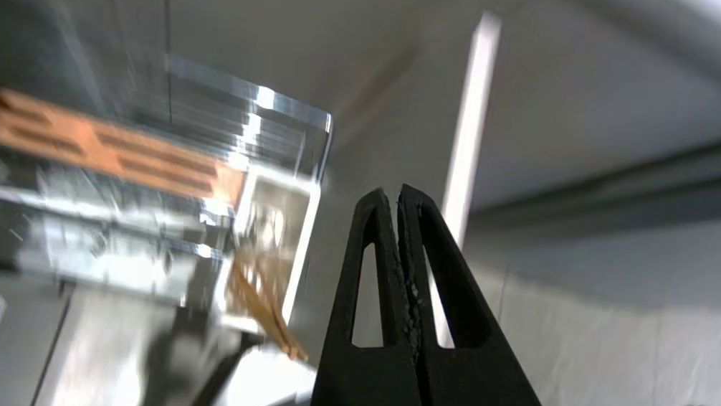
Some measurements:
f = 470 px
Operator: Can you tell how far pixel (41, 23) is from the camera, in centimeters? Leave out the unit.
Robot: 49.5
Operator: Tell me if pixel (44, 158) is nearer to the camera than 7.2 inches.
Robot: No
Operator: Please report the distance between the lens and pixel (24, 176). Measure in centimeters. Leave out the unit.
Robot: 46.7
